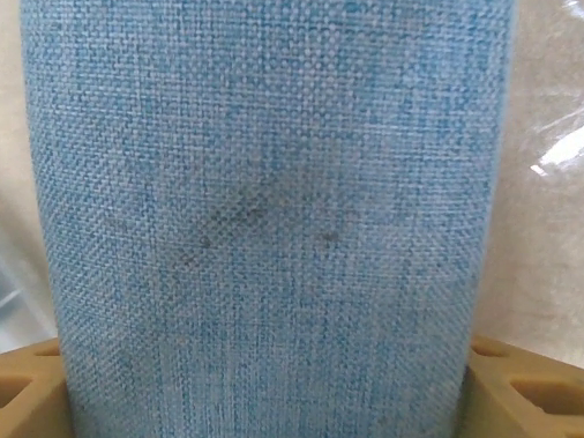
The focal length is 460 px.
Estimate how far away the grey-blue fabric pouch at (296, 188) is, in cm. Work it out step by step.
Physical span ~ 6.1 cm
Opposite edges: (36, 188), (493, 188)
Span in pixels = 493 - 36 = 457 px
Depth = focal length * physical span / span in pixels = 460 * 6.1 / 457 = 6.1 cm
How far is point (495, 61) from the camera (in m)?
0.055
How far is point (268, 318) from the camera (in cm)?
6.2
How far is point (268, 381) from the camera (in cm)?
6.4
